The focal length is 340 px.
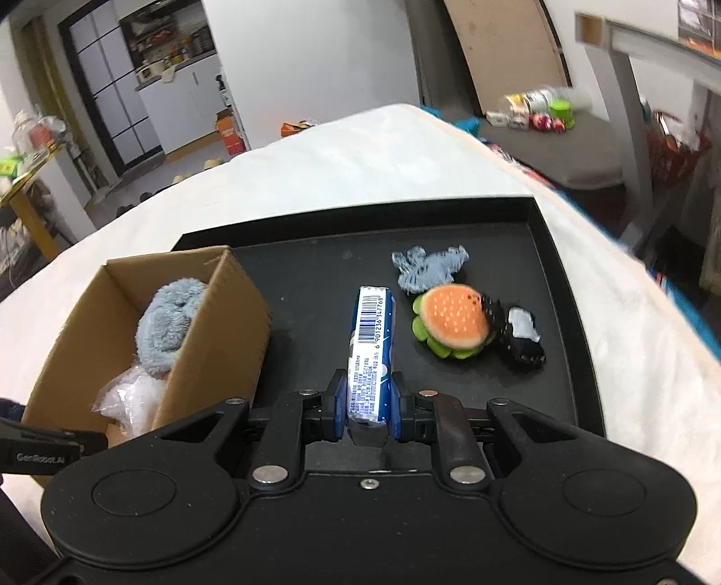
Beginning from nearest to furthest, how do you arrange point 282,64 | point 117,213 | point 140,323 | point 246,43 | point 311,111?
point 140,323 < point 246,43 < point 282,64 < point 311,111 < point 117,213

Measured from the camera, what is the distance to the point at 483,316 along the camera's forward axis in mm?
224

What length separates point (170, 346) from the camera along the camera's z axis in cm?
20.1

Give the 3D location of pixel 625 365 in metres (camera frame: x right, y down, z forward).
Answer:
(0.194, 0.052, 0.195)

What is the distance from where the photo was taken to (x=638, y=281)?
0.231 meters

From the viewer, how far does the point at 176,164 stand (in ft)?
7.027

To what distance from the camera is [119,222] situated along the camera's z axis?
0.572 meters

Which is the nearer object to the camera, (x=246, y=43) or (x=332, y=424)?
(x=332, y=424)

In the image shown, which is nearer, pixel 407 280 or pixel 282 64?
pixel 407 280

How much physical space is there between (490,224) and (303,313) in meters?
0.202

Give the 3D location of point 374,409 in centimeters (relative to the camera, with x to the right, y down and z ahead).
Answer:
(0.2, 4.1, 11.7)

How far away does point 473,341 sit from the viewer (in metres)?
0.217

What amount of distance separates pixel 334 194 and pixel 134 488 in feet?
1.375

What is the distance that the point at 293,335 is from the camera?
27.8 centimetres

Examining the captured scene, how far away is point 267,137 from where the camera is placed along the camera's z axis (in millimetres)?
1412

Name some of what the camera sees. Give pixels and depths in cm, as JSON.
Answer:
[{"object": "grey plush", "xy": [428, 268], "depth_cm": 26.4}, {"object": "blue tissue pack", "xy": [372, 347], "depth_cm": 13.2}, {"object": "black tray", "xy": [564, 290], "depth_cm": 22.5}, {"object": "burger plush", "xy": [453, 326], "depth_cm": 22.2}]

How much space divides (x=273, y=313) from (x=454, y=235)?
0.187m

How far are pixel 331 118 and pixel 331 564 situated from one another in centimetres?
167.3
